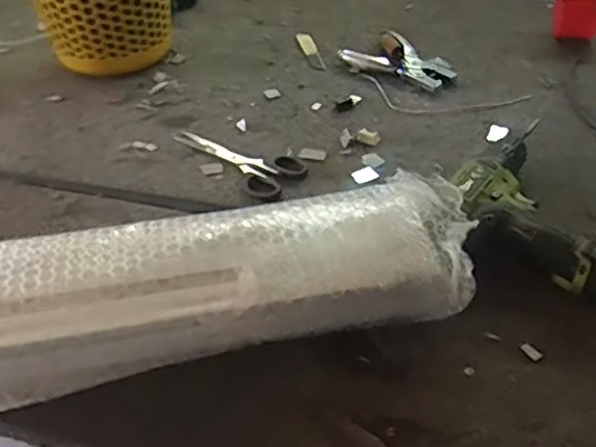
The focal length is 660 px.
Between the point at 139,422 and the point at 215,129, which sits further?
the point at 215,129

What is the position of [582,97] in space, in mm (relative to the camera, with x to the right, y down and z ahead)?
(351, -156, 788)

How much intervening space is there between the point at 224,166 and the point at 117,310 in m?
0.269

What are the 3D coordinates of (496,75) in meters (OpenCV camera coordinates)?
(0.257, -0.192, 0.836)

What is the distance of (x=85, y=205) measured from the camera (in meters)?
0.704

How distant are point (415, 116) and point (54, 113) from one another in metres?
0.431

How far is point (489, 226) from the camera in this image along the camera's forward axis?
586mm

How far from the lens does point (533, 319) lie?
54.3 centimetres

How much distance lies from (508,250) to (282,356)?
0.219 meters

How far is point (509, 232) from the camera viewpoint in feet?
1.901

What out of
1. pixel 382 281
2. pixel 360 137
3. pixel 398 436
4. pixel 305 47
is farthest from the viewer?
pixel 305 47

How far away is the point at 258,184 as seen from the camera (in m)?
0.697

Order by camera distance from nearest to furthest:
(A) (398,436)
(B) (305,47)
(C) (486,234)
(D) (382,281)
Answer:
(A) (398,436) → (D) (382,281) → (C) (486,234) → (B) (305,47)

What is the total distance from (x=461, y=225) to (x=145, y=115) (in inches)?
16.87

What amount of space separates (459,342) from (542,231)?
12.1 centimetres

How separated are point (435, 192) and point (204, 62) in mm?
448

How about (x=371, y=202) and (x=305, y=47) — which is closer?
(x=371, y=202)

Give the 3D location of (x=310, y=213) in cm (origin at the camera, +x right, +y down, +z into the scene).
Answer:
(1.1, -0.8, 54.1)

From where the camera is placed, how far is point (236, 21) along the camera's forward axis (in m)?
1.000

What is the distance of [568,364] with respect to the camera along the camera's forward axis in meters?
0.518

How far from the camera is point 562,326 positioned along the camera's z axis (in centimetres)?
53.9

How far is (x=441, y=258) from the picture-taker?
1.754 ft

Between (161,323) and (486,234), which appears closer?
(161,323)
